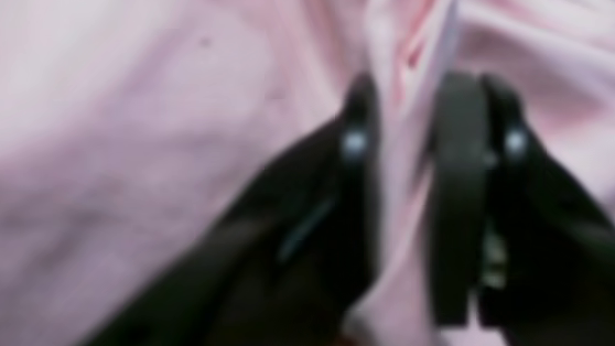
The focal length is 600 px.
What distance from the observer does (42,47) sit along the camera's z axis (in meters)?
0.146

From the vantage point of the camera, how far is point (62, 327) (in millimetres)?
140

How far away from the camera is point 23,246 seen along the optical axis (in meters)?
0.139

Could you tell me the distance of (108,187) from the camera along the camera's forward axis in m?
0.142

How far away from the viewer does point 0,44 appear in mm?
145

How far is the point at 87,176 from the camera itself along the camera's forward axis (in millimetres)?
142

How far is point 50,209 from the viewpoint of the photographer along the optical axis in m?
0.140

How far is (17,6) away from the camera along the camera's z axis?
0.148 m
